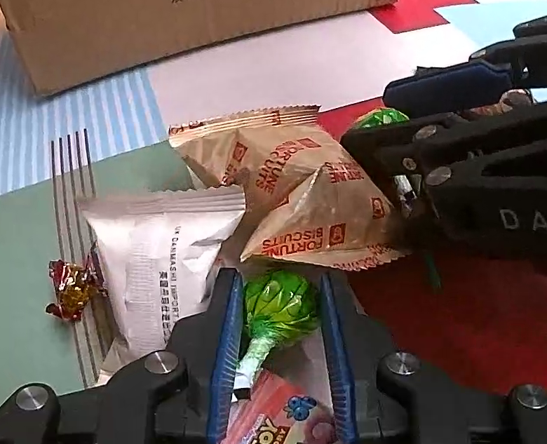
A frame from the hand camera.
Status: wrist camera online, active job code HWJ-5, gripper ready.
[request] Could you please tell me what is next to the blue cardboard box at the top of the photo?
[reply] The cardboard box is brown, not blue.
[request] If I'm looking through this camera, how far away is the white snack pouch near (160,259)?
[reply] 110 mm
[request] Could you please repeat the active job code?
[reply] HWJ-5
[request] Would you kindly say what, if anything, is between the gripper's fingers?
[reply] A shiny green-wrapped lollipop is between the gripper's fingers.
[request] What's the 3D distance the white snack pouch near (160,259) to the small foil candy near (72,287)?
[reply] 45 mm
[request] what depth is the green-wrapped lollipop near (279,302) at
[reply] 117 mm
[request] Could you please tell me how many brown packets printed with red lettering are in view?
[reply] Just one
